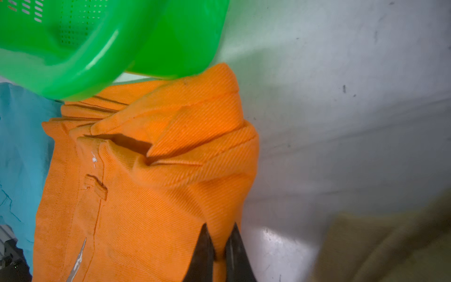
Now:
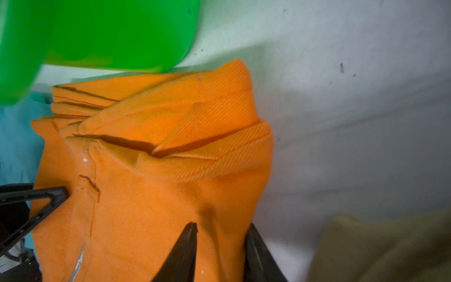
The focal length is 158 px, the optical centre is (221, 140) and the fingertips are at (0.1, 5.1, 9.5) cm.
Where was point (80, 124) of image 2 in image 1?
[92, 126]
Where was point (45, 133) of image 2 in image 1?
[55, 134]
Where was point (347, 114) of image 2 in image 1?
[348, 127]
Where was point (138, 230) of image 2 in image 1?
[142, 228]
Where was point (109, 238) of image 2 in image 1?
[114, 235]
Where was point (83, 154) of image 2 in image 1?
[93, 154]
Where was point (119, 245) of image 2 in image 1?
[124, 242]
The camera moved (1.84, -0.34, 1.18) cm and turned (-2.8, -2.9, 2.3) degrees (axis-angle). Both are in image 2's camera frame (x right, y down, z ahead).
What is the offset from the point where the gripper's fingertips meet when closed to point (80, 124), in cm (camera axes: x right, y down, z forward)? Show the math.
In image 1: (92, 126)
Lens distortion: small
With the camera's turn undone = (92, 126) rotated by (2.8, 2.9, -2.3) degrees = (104, 124)
Parallax in x = 104 - 80 = 24 px
Pixels from centre = 104 - 221 = -117 px
Depth = (focal length · move right - pixels from centre · move ahead) / parallax = (158 · 1.84 - (-117) · 1.18) / 24 = (290.72 - (-138.06)) / 24 = 428.78 / 24 = 17.9 cm
Right of the camera = (x - centre x) · depth / focal length = (80 - 221) · 17.9 / 158 = -16.0 cm
Down from the camera = (y - centre y) · depth / focal length = (124 - 140) · 17.9 / 158 = -1.8 cm
From the fingertips = (right, down, depth) - fingertips = (-16.0, -1.8, 17.9) - (0.1, 5.1, 9.5) = (-16.1, -6.9, 8.4) cm
If I closed now, would that point be between the fingertips? no
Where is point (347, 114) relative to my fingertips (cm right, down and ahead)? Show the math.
In image 1: (348, 127)
Lens distortion: small
With the camera's turn undone = (348, 127) rotated by (2.8, 2.9, -2.3) degrees = (362, 113)
Parallax in x = 362 - 347 = 15 px
Pixels from centre = 362 - 221 = 141 px
Depth = (focal length · move right - pixels from centre · move ahead) / parallax = (158 · 1.84 - 141 · 1.18) / 15 = (290.72 - 166.38) / 15 = 124.34 / 15 = 8.3 cm
Right of the camera = (x - centre x) · depth / focal length = (347 - 221) · 8.3 / 158 = 6.6 cm
Down from the camera = (y - centre y) · depth / focal length = (114 - 140) · 8.3 / 158 = -1.4 cm
From the fingertips = (right, down, depth) - fingertips = (6.6, -1.4, 8.3) - (0.1, 5.1, 9.5) = (6.5, -6.5, -1.2) cm
If I closed now, would that point be between the fingertips? no
